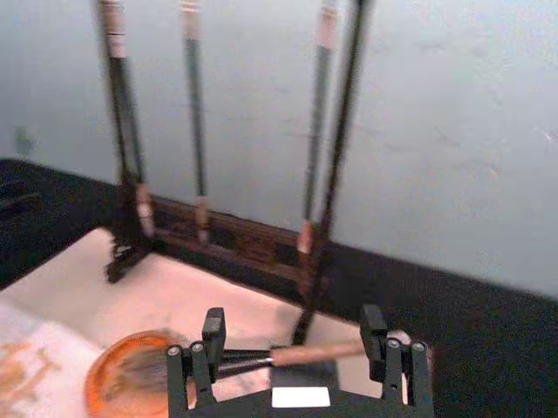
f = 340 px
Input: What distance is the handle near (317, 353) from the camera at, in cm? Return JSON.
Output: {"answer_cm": 27.8}
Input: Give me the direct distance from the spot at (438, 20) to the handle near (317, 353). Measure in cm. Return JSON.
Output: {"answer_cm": 35.9}
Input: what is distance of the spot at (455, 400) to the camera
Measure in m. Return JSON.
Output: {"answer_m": 0.326}
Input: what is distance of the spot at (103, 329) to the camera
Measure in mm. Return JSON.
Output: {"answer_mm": 380}
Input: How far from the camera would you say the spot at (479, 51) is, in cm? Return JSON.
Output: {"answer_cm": 36.3}
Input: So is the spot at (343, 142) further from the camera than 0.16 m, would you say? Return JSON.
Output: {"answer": true}
